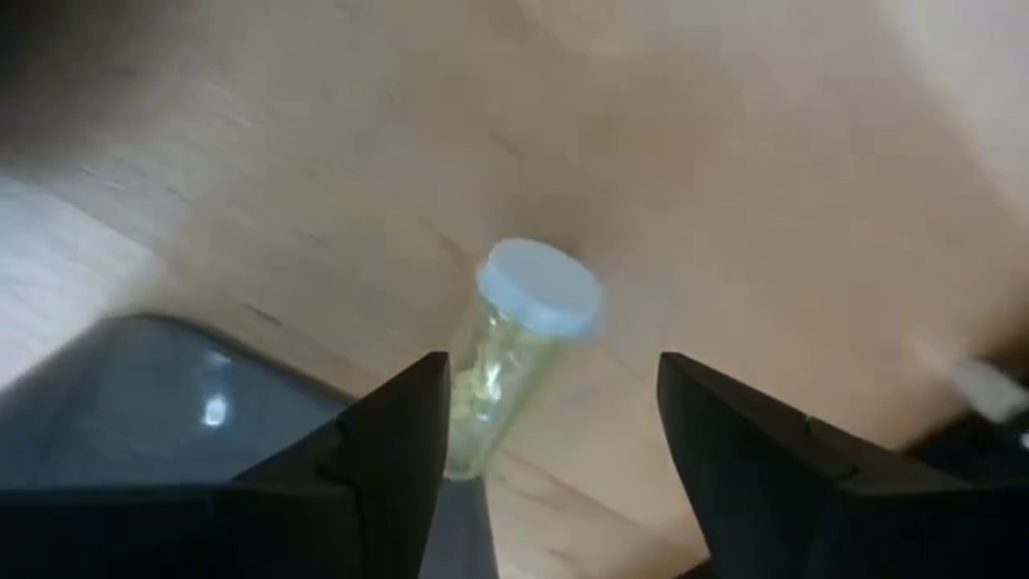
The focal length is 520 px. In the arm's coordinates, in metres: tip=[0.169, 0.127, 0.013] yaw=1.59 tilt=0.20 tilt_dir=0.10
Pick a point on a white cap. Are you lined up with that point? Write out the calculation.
White cap: pixel (537, 283)
Where the gripper would land: (555, 319)
Gap right in the picture ≈ -0.005 m
Gap up in the picture ≈ 0.009 m
Picture right, in the arm's axes = (cos(yaw), sin(yaw)) = (cos(1.59), sin(1.59)) = (-0.019, 1.000)
Picture up, in the arm's axes = (-sin(yaw), cos(yaw)) = (-1.000, -0.019)
Move = gap right · picture right + gap up · picture up = -0.005 · (-0.019, 1.000) + 0.009 · (-1.000, -0.019) = (-0.009, -0.005) m
Target = tip + move = (0.169, 0.127) + (-0.009, -0.005) = (0.160, 0.122) m
Distance to move = √((-0.009)² + (-0.005)²) = 0.010 m
Lined up (within 0.02 m)? 0.010 < 0.02, so yes
